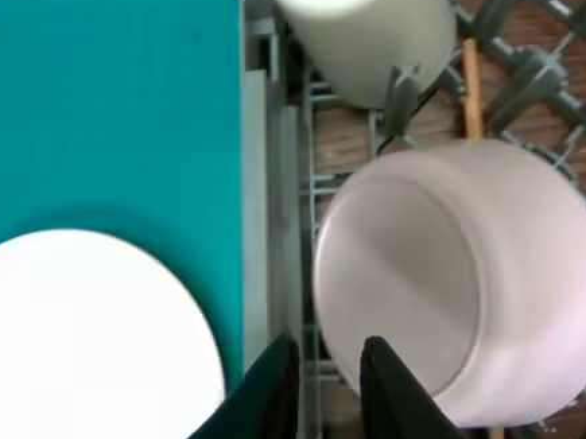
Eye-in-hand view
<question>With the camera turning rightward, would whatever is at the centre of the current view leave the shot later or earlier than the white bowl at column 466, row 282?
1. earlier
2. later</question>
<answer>1.</answer>
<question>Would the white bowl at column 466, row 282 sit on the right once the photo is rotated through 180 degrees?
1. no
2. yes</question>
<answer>1.</answer>
